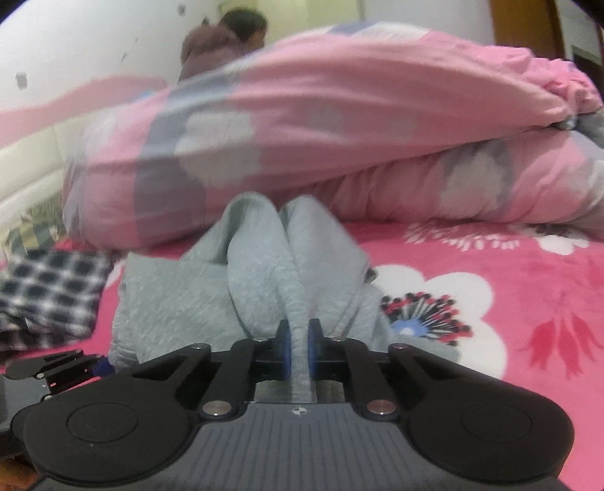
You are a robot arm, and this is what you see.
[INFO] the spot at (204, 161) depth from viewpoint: 36 cm
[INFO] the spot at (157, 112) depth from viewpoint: 36 cm
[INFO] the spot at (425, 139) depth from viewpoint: 33 cm
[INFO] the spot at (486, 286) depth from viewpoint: 31 cm
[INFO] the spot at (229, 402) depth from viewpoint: 6 cm
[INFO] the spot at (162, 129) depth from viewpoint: 36 cm
